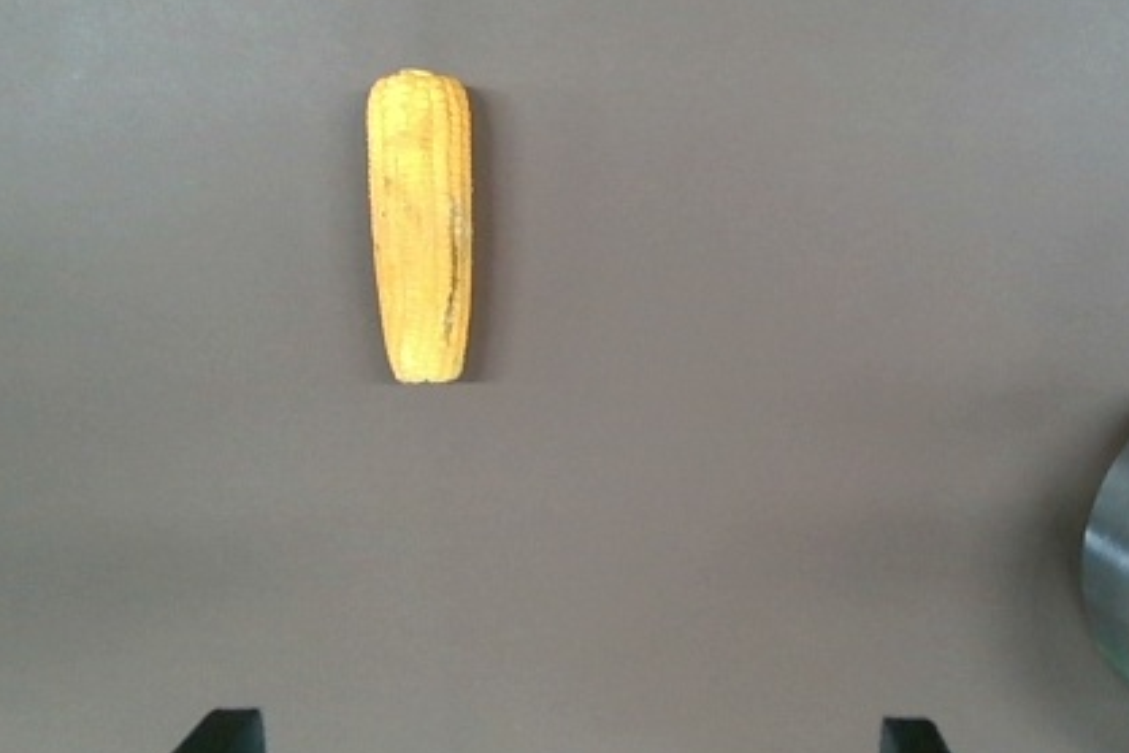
Determine the length of the corn.
A) 25.4 cm B) 71.7 cm C) 15.1 cm D) 42.6 cm
C
How wide does the hand have to open to take the corn?
A) 10.0 cm B) 4.7 cm
B
